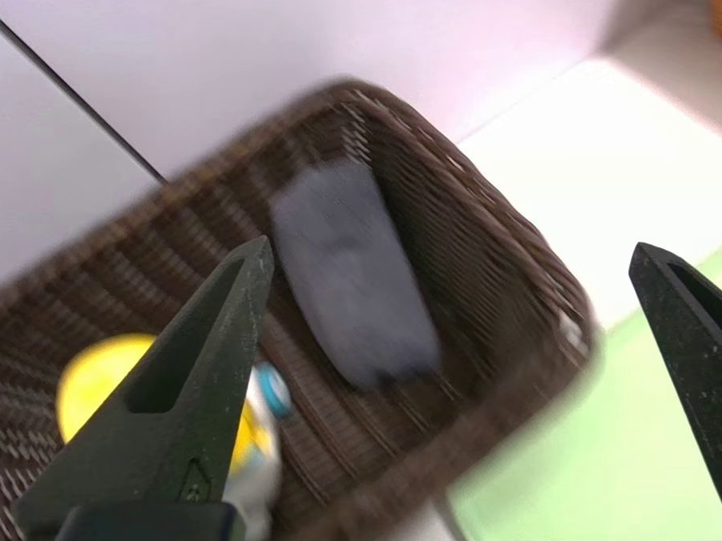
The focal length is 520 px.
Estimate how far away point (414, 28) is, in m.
0.278
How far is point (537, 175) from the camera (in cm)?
34.7
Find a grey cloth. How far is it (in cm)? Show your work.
Location: (344, 263)
Opposite edges: (306, 170), (392, 379)
Size in the image = √((392 - 306)² + (379 - 170)²) = 226 px
Physical size ≈ 11.5 cm
Distance from the camera = focal length × physical size / size in the image = 520 × 11.5 / 226 = 26.5 cm
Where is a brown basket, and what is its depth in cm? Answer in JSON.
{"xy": [380, 445], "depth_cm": 27.5}
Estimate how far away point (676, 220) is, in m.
0.305
